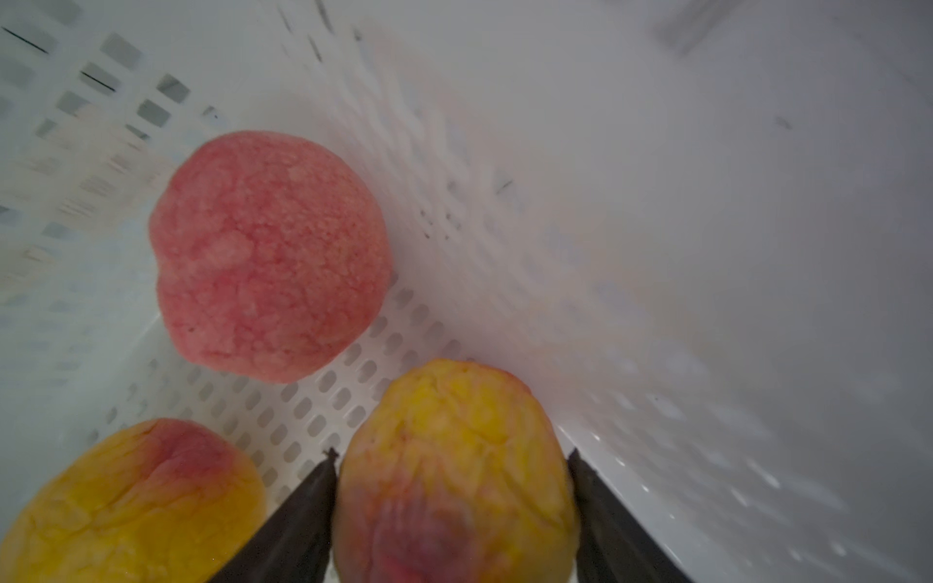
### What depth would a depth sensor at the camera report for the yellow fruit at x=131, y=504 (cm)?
10.0 centimeters.

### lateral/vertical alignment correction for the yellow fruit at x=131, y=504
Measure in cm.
10.0 centimeters to the left, 1.2 centimeters down.

